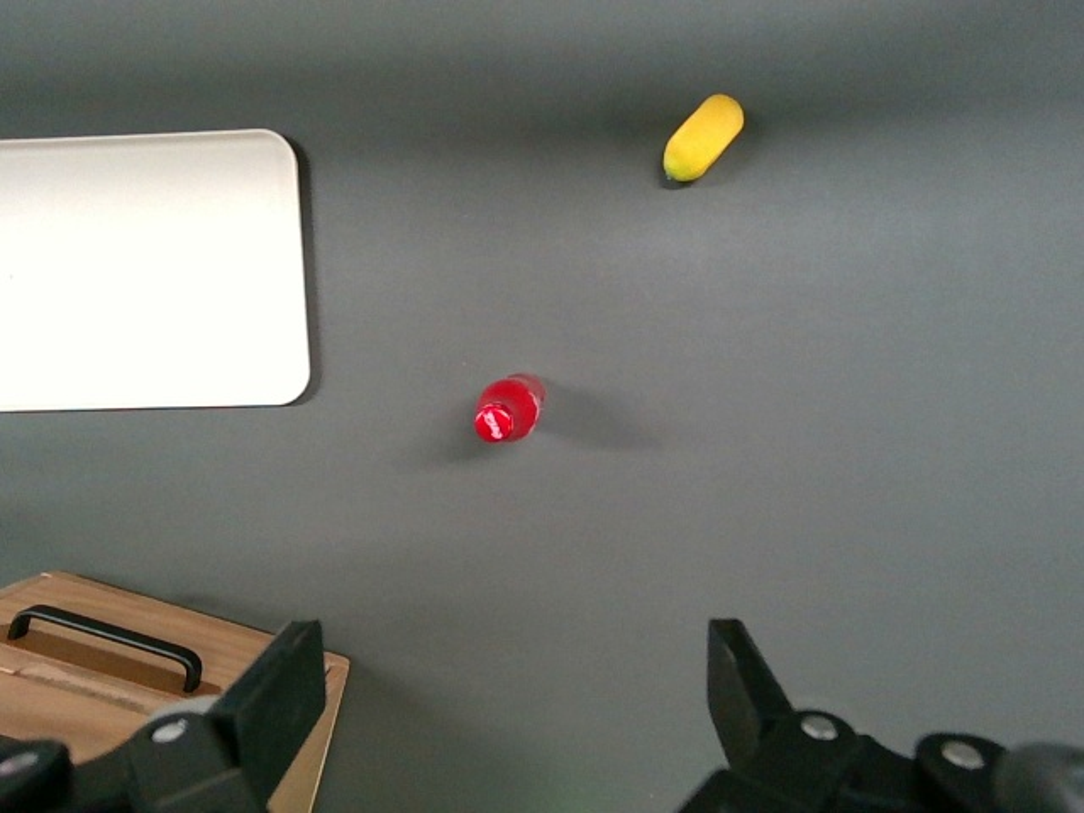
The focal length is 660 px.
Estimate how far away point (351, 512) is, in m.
0.670
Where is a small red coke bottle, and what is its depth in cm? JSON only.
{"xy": [510, 405], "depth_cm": 48.3}
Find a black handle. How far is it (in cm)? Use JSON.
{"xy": [95, 627], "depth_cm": 55.9}
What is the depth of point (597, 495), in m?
0.658
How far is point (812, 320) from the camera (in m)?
0.632
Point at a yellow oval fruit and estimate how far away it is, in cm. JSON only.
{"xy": [717, 122], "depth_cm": 56.9}
